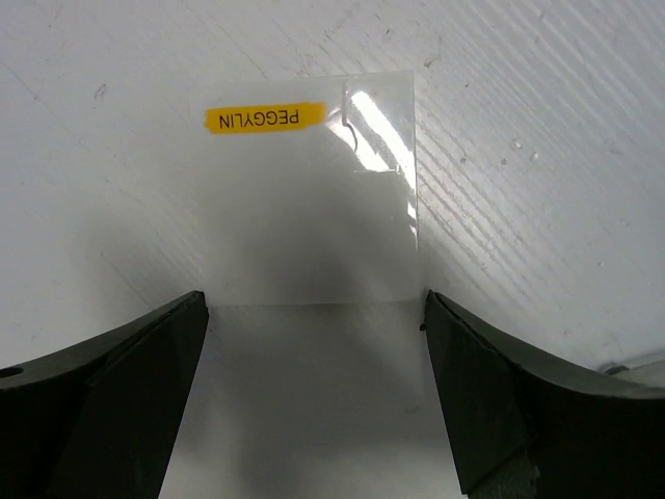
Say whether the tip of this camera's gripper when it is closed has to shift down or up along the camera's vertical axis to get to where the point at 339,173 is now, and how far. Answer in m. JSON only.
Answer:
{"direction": "up", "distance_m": 0.046}

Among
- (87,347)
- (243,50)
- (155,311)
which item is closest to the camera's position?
(87,347)

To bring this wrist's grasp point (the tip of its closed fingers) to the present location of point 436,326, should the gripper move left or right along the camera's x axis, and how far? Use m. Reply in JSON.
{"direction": "right", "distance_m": 0.041}

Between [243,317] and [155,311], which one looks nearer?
[155,311]

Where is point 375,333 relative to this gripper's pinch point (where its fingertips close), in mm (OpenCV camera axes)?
(22, 12, 0)

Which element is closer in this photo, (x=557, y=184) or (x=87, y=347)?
(x=87, y=347)

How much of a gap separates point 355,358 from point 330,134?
0.267 ft

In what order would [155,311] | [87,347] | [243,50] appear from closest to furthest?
[87,347] → [155,311] → [243,50]

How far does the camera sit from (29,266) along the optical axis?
0.157m

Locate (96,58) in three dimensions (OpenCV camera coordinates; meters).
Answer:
(-0.085, -0.071, 0.145)

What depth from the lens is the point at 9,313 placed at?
6.29 inches

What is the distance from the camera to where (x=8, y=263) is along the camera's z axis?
15.7cm

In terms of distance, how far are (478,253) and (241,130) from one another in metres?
0.094

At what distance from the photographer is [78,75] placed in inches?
5.75

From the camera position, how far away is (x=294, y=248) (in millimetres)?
148

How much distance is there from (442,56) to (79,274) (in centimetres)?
15.5

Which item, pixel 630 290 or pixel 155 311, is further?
pixel 630 290

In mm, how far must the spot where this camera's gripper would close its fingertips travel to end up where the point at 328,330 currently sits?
12

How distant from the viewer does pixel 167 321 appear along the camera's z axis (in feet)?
0.373

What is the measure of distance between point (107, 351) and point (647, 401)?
94mm

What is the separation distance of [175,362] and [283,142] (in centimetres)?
8.0

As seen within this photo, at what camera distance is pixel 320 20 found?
0.451 ft

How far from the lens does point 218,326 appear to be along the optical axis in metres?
0.154

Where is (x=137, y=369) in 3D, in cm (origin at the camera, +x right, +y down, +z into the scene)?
(-4.6, 2.7, 9.6)

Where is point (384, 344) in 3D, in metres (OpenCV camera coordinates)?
(0.019, 0.033, 0.150)

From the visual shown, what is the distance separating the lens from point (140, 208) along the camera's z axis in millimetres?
150

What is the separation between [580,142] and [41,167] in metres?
0.194
